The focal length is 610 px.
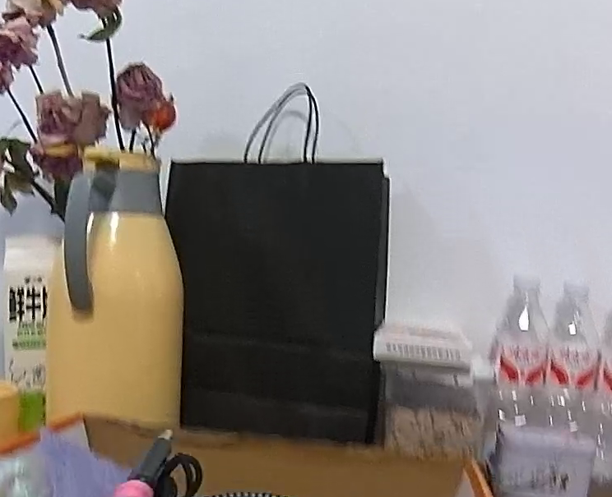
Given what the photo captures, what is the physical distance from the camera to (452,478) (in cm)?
43.0

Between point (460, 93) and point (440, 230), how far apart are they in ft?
0.579

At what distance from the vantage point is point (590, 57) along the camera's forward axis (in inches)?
27.53

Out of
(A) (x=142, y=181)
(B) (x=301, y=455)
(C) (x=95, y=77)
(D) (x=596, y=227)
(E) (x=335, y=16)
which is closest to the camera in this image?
(B) (x=301, y=455)

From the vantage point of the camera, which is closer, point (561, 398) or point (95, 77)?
point (561, 398)

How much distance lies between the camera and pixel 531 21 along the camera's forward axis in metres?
0.717

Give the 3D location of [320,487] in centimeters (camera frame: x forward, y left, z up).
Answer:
(44.5, -1.3, -18.2)

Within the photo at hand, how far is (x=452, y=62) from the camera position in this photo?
2.415ft

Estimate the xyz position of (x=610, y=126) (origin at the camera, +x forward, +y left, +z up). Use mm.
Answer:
(690, -376, 174)

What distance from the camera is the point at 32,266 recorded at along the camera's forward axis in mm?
656

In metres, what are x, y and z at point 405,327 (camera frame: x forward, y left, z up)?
(0.698, -0.115, -0.088)

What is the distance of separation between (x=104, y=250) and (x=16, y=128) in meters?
0.455

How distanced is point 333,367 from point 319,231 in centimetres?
14.3

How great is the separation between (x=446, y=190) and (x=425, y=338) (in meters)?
0.228

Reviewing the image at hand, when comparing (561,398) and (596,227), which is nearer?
(561,398)

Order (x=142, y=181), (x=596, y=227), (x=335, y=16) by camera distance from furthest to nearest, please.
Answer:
(x=335, y=16) → (x=596, y=227) → (x=142, y=181)

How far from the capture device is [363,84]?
0.758 meters

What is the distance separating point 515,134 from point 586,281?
19.3 cm

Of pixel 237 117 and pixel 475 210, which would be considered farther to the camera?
pixel 237 117

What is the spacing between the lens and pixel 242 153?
78.6cm

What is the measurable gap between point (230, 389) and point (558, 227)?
433 mm

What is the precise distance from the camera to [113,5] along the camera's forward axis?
547 mm

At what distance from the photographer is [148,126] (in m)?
0.594
